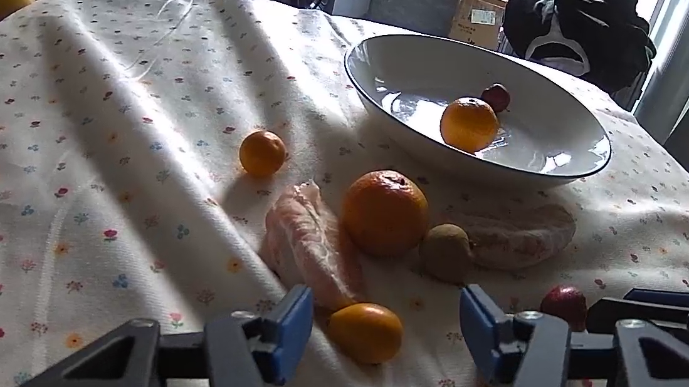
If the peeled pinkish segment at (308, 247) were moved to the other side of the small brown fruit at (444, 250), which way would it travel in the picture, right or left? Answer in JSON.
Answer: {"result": "right"}
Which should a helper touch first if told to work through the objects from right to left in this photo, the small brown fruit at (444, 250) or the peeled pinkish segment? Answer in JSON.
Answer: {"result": "the small brown fruit"}
